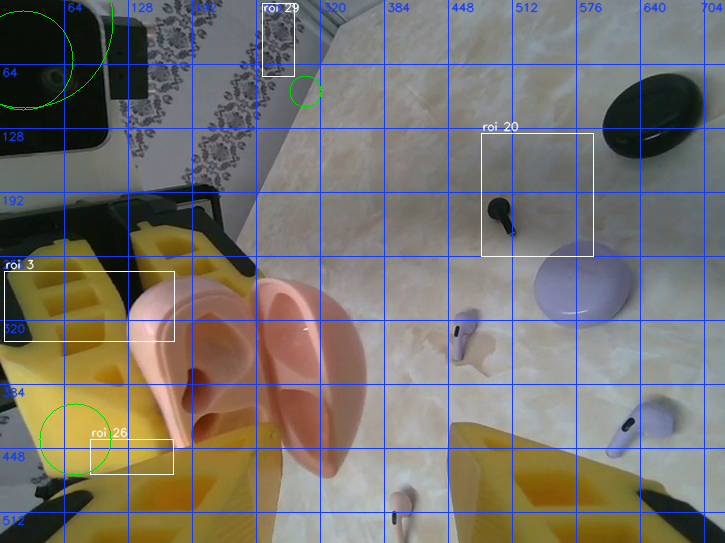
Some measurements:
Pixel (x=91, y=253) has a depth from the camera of 12.0 cm.
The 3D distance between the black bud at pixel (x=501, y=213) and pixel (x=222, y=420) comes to 26.1 cm.
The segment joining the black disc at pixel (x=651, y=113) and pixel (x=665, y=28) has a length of 8.4 cm.
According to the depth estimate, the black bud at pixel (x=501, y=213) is 31.0 cm from the camera.
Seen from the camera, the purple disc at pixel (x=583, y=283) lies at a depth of 23.4 cm.
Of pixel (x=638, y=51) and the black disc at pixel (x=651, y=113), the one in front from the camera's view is the black disc at pixel (x=651, y=113).
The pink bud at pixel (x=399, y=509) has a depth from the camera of 27.6 cm.
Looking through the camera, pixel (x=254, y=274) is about 13.1 cm away.
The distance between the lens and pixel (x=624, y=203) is 25.5 cm.
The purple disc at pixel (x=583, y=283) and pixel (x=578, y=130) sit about 12.5 cm from each other.
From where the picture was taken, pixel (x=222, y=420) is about 9.4 cm away.
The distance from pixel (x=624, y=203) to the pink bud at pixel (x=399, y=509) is 22.9 cm.
